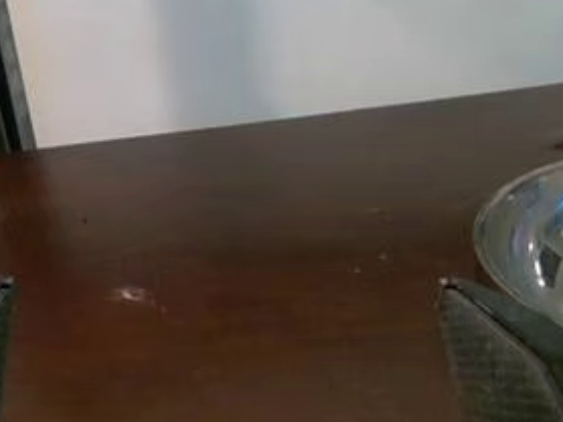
How far back from the lens is pixel 465,324? Round it.
Close to 11cm.

How far back from the lens is pixel 509,227? Round it.
Close to 35cm.

How far back from the lens is pixel 378,196? Round it.
Close to 51cm.

How far back from the lens is pixel 57,227? Round it.
Close to 52cm.

How far back from the lens is pixel 93,386? Round it.
Close to 36cm.

